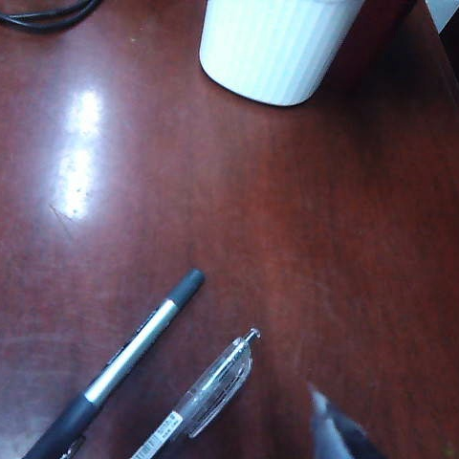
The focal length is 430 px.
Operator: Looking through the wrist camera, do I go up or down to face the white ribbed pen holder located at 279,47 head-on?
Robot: Up.
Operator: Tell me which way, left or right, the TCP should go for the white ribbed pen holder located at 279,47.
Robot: Right.
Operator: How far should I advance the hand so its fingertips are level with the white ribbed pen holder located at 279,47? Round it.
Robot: 8 in.
